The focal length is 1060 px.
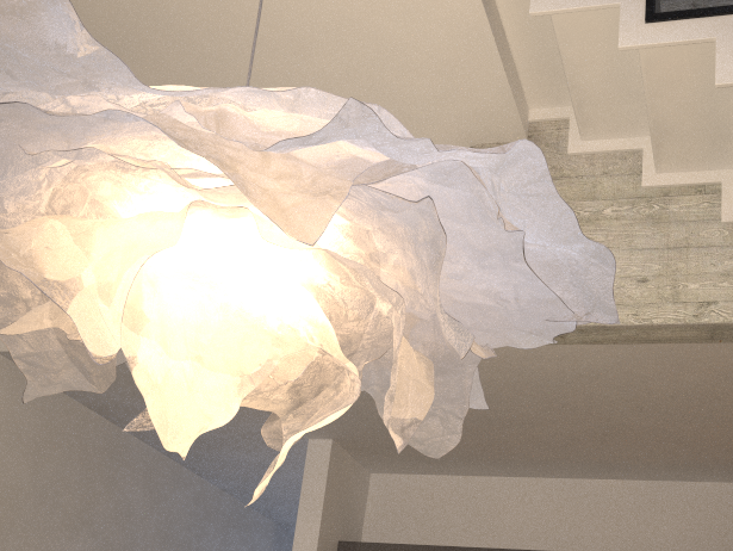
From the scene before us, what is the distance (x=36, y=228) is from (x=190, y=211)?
206 mm

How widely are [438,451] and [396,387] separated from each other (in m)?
0.39

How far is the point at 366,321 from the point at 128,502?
15.3 feet

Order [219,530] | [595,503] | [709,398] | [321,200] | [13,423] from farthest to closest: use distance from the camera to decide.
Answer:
1. [219,530]
2. [595,503]
3. [13,423]
4. [709,398]
5. [321,200]

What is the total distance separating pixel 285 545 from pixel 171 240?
6.83 metres

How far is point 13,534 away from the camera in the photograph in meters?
5.01

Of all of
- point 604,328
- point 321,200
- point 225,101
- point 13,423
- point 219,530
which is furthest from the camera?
point 219,530

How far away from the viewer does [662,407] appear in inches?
180

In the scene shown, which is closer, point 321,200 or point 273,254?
point 321,200

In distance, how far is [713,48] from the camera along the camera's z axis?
339cm

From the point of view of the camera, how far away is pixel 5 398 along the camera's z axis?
503cm

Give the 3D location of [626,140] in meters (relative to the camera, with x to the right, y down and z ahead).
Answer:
(1.02, -0.53, 4.17)

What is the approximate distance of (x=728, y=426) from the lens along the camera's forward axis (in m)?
4.68

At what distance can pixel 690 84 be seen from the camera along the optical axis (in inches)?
140

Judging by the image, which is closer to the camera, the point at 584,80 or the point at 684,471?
the point at 584,80

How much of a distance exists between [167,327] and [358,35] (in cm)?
270

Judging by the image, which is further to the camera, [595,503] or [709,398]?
[595,503]

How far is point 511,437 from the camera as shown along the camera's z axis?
17.1ft

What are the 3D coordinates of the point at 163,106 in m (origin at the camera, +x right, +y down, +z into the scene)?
(-0.29, -0.24, 1.57)

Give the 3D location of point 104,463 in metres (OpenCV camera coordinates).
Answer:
(-1.43, 1.02, 5.74)

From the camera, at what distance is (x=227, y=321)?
1.40 meters

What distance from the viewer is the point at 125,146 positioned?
149 centimetres

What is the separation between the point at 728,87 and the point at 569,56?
0.56 metres
